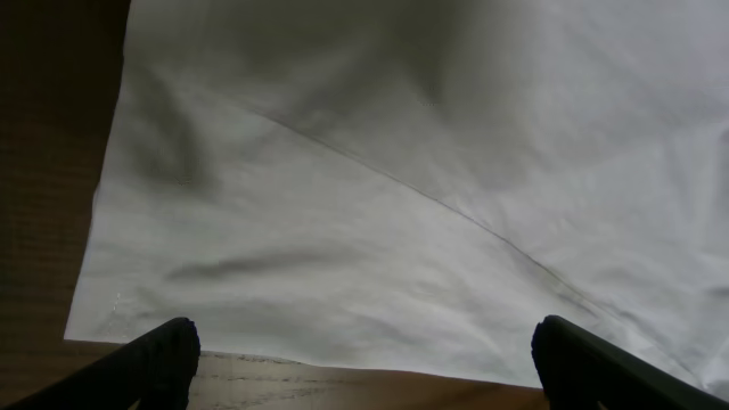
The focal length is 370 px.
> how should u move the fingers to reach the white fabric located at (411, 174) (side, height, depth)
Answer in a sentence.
To touch the white fabric, the robot must shift its gripper 0.020 m right, 0.015 m up and 0.077 m forward.
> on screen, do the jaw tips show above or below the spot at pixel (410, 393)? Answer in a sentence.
In the photo, the jaw tips are above the spot at pixel (410, 393).
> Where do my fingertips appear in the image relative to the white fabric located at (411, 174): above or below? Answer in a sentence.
In the image, the fingertips are below the white fabric located at (411, 174).
